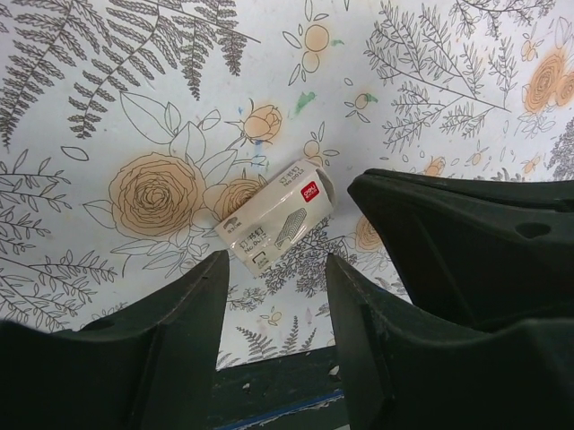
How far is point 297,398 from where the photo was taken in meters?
0.293

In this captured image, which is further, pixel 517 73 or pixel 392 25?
pixel 517 73

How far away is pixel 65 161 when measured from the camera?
12.7cm

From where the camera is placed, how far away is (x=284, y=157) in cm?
17.4

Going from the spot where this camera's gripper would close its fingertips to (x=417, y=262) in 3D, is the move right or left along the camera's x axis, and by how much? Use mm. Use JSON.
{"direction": "right", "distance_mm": 64}

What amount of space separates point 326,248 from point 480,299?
0.097 m

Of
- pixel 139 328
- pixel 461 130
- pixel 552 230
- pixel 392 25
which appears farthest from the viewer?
pixel 461 130

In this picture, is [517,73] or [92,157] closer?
[92,157]

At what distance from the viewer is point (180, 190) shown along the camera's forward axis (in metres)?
0.155

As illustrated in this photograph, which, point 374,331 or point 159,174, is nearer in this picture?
point 374,331

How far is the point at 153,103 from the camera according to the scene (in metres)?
0.133

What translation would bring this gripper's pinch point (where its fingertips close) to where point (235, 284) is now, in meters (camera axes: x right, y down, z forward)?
(-0.024, 0.019, 0.048)

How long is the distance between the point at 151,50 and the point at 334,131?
0.096m

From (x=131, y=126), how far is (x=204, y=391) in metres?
0.097

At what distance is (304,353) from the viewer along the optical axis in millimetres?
265

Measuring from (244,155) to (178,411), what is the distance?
112 mm

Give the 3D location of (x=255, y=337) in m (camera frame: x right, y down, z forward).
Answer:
(-0.016, 0.077, 0.226)

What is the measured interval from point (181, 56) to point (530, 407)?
0.456 ft

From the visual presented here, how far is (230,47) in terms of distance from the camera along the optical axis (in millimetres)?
138

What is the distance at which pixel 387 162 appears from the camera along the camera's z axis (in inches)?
8.43

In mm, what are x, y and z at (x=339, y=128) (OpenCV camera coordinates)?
(31, -47, 184)

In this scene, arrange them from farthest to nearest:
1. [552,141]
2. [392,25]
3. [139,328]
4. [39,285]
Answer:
[552,141] → [392,25] → [39,285] → [139,328]

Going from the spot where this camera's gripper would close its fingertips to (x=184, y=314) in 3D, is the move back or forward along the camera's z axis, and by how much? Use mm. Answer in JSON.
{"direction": "back", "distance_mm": 68}

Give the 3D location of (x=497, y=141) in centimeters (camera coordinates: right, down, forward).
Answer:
(16.6, -5.8, 26.5)

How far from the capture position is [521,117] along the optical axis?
268 mm

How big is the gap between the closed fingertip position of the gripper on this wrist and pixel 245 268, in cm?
5.0

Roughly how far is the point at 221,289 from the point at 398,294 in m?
0.210
